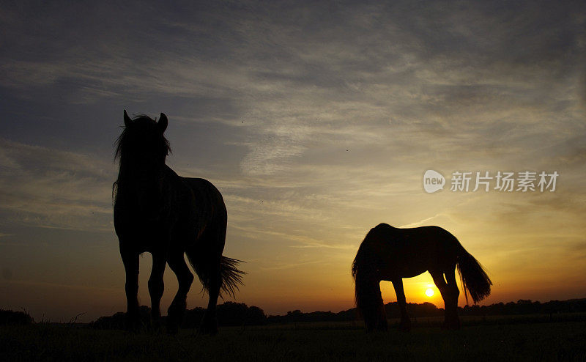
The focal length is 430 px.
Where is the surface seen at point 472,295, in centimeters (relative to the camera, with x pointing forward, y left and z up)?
(1409, -581, -372)

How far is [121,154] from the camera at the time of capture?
21.1 ft

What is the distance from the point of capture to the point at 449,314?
1310 cm

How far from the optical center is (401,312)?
12484 mm

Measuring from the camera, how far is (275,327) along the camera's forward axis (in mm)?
22938

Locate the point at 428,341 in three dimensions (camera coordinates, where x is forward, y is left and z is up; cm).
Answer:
(743, -231, -275)

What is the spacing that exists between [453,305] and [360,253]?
331 centimetres

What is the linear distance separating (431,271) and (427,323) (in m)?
8.66

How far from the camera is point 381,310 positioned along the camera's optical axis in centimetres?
1153

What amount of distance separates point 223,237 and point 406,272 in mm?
7442

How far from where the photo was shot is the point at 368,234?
13.9 meters

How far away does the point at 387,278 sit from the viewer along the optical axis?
46.1ft

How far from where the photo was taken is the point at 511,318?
68.7 feet

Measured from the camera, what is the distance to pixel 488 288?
554 inches

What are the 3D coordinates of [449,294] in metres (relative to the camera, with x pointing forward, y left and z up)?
(13.67, -4.93, -3.56)
